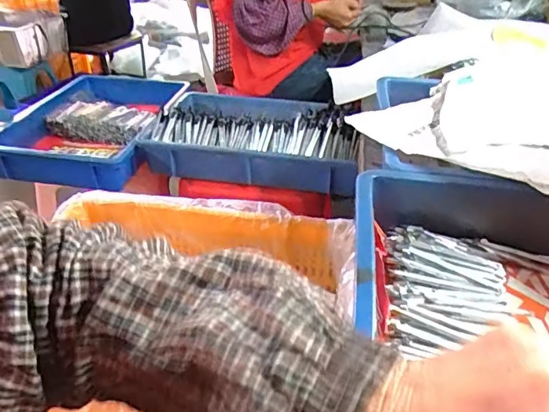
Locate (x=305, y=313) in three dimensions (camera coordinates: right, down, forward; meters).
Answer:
(0.014, 0.048, 0.215)

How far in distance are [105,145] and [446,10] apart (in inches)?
29.05

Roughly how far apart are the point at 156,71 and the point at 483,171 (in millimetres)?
2536

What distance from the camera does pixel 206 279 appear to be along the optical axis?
0.247 m

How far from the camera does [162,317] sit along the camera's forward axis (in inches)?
9.46

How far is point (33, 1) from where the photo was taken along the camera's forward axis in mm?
2375

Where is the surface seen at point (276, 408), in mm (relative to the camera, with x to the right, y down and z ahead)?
(1, 80, 189)

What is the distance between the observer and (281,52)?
1245 millimetres

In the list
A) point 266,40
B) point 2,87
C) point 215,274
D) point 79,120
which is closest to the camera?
point 215,274

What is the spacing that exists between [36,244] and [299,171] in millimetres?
634

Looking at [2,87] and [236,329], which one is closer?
[236,329]

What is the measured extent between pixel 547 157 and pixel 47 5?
248.0cm

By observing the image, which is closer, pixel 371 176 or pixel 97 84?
pixel 371 176

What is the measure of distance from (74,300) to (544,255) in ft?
1.386

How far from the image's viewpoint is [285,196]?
2.974ft

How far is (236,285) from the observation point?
0.797 feet

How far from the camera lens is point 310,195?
898 mm

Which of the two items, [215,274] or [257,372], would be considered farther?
[215,274]

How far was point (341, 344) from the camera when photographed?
8.24 inches

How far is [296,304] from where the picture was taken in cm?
21.7

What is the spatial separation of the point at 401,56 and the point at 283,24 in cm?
49.8

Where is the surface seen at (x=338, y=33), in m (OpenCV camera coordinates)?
(0.169, -0.456, 1.275)

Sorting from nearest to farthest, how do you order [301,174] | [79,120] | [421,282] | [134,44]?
[421,282] < [301,174] < [79,120] < [134,44]
